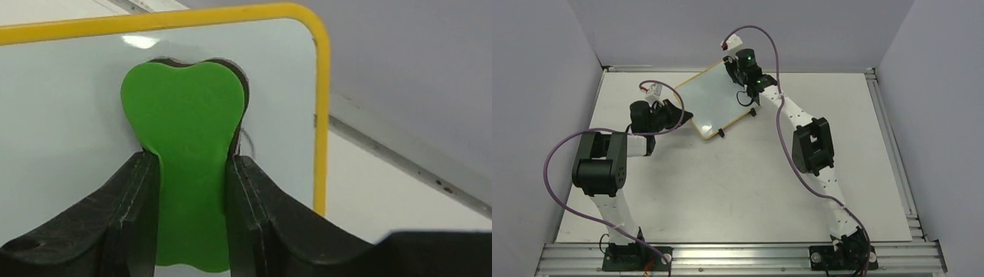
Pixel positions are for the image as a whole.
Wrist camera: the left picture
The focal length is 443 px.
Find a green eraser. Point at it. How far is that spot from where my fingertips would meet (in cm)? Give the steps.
Where the fingertips would meet: pixel (183, 157), depth ≈ 14.9 cm
Green eraser: pixel (185, 104), depth ≈ 13.6 cm
Forward = object depth − fingertip depth = 13.6 − 14.9 = -1.3 cm
Right of the fingertips ≈ 0.1 cm
Down from the fingertips ≈ -1.8 cm
Straight-line distance = √(forward² + right² + down²) = √((-1.3)² + 0.1² + (-1.8)²) = 2.2 cm
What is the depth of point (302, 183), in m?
0.193
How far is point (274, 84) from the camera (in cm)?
17.4
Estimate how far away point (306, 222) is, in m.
0.085
